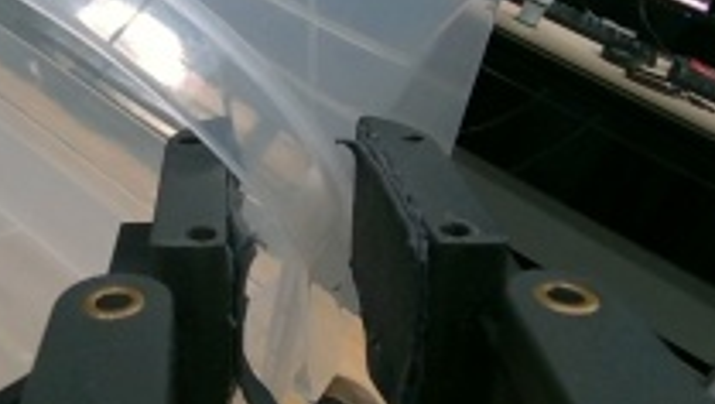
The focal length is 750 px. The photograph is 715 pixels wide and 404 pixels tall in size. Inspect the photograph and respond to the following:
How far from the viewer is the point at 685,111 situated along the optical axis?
3.654ft

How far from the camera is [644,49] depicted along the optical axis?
1.40m

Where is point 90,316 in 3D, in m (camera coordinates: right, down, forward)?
(-0.024, 0.010, 0.065)

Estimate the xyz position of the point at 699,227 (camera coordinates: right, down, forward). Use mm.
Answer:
(799, 53, 1943)

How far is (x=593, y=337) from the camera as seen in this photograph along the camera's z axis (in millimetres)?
69

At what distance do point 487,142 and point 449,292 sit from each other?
1902mm

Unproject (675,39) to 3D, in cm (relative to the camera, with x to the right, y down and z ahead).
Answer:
(60.6, -32.0, 153.4)

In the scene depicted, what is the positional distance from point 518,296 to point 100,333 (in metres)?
0.04

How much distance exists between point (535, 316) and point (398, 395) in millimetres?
21

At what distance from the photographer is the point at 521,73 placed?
1083 millimetres

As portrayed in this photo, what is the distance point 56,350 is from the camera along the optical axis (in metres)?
0.06

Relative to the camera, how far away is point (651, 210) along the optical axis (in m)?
1.95

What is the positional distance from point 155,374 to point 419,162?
0.154 ft

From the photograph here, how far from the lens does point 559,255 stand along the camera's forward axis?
5.576 ft

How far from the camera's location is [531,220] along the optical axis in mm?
1700

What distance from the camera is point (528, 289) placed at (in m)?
0.08
